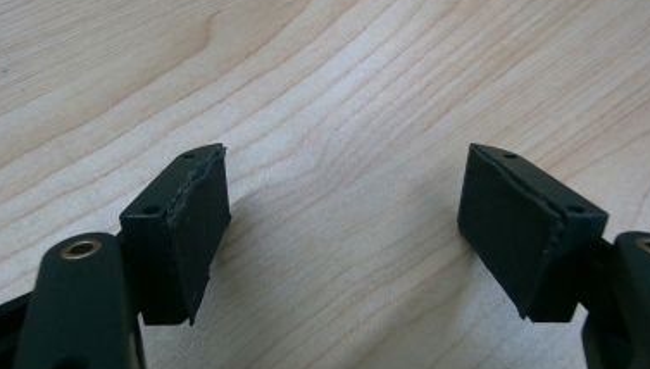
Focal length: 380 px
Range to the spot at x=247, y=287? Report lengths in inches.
Somewhere near 4 in.

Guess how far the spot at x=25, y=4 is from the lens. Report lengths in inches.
5 in or so.

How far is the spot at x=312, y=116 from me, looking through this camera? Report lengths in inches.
Looks like 5 in.

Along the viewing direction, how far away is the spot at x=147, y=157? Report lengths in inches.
The depth is 4 in.

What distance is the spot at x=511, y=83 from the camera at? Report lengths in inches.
Somewhere near 5 in.

